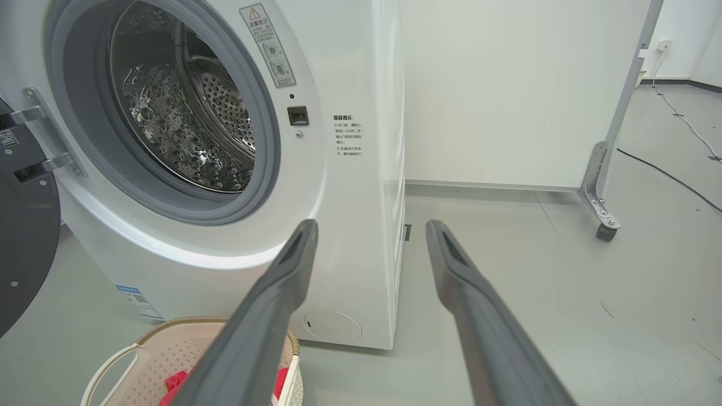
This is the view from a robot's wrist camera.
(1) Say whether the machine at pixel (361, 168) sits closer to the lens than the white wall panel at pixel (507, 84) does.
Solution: yep
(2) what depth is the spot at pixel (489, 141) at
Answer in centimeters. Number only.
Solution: 83.1
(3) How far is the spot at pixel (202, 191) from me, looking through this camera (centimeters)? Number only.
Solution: 48.3
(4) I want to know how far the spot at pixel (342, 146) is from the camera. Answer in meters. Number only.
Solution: 0.307
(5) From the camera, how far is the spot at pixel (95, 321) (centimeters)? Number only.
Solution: 66.2
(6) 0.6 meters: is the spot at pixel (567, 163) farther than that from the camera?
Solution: yep
